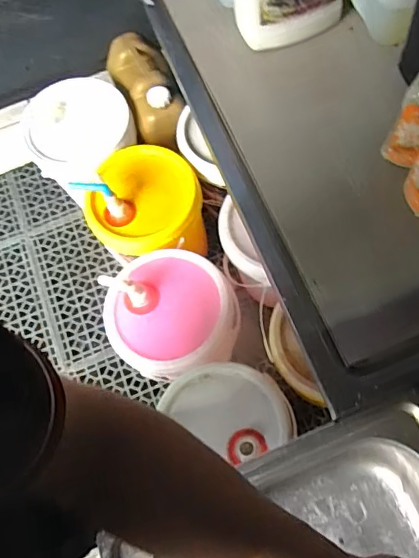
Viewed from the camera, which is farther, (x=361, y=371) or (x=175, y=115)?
(x=175, y=115)

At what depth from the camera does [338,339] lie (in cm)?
64.8

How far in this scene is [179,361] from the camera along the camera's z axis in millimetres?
1126

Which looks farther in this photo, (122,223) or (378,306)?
(122,223)

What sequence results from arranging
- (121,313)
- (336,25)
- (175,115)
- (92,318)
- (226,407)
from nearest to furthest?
1. (336,25)
2. (226,407)
3. (121,313)
4. (175,115)
5. (92,318)

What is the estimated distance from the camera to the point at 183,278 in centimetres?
119.1

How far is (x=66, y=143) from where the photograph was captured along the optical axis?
145.1cm

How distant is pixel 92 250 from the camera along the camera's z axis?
5.425 ft

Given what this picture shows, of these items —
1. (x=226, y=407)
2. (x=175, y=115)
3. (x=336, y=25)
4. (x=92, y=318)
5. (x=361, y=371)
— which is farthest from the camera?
(x=92, y=318)

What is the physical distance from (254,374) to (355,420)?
1.455 ft

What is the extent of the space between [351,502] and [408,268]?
390 mm

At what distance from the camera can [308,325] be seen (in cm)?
67.0

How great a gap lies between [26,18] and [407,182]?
2.014 meters

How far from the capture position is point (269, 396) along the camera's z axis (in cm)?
106.5

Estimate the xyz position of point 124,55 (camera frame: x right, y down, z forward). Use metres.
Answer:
(-0.243, -0.650, 1.449)

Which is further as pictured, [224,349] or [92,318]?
[92,318]

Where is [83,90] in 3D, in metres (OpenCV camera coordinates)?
(-0.343, -0.524, 1.394)

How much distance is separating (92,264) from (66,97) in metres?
0.515

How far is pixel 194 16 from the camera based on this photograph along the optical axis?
0.902 m

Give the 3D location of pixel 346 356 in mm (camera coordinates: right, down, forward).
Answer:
(183, 104, 643)

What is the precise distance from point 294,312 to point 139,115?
36.45 inches

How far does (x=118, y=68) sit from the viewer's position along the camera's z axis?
4.846ft

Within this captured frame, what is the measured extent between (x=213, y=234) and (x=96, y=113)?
487 millimetres
